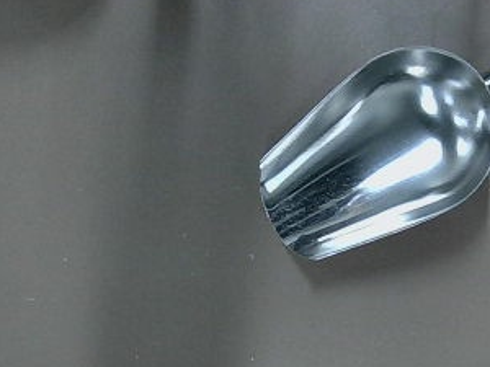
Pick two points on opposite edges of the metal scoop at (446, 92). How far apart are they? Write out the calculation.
Physical span: about 8.1 cm
Edge pixels: (424, 48), (487, 175)
Apparent span = sqrt((487 - 424)^2 + (175 - 48)^2) = 142 px
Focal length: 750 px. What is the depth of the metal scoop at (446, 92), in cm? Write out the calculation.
Depth = focal length * physical span / apparent span = 750 * 8.1 / 142 = 42.8 cm
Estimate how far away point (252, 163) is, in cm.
46.9
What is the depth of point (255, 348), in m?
0.46
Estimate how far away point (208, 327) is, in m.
0.46
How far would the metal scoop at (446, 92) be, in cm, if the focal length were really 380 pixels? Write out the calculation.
Depth = focal length * physical span / apparent span = 380 * 8.1 / 142 = 21.7 cm
